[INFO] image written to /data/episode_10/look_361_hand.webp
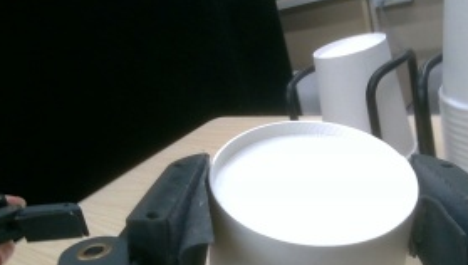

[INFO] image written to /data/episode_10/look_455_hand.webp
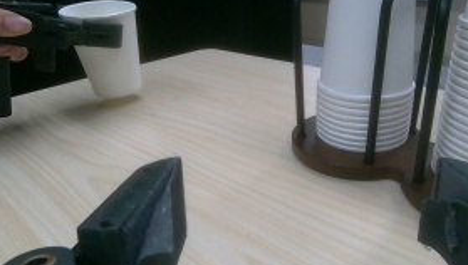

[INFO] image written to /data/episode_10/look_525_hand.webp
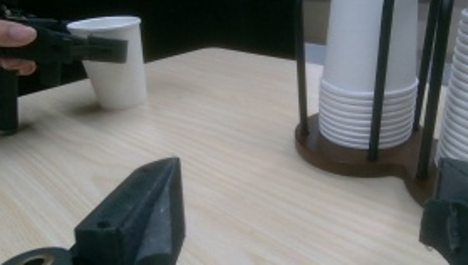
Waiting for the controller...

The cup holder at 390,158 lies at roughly twenty-five centimetres from the camera.
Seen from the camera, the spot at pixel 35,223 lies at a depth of twenty-five centimetres.
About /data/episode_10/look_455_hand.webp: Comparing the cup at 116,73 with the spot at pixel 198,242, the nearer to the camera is the spot at pixel 198,242.
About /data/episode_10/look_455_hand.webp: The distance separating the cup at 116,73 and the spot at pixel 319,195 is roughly twenty-eight centimetres.
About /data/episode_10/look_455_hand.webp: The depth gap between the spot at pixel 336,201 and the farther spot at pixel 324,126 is five centimetres.
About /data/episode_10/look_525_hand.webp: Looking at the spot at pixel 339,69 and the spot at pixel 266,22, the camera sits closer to the spot at pixel 339,69.
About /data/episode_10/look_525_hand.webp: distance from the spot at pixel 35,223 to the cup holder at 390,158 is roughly twenty-five centimetres
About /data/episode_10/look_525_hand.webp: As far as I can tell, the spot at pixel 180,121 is thirty-eight centimetres from the camera.
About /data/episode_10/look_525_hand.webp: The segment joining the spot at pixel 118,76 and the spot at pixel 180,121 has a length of nine centimetres.
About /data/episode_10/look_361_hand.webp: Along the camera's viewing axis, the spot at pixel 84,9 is one hundred twenty-nine centimetres out.
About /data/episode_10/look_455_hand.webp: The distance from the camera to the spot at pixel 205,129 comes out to thirty-six centimetres.
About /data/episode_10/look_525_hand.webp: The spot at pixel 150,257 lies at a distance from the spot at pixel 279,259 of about thirteen centimetres.
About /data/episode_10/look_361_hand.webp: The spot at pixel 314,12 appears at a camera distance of one hundred ninety-four centimetres.
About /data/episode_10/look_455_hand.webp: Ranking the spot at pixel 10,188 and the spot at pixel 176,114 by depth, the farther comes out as the spot at pixel 176,114.
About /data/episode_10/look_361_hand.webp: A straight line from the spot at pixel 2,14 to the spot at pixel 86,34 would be twenty-three centimetres long.
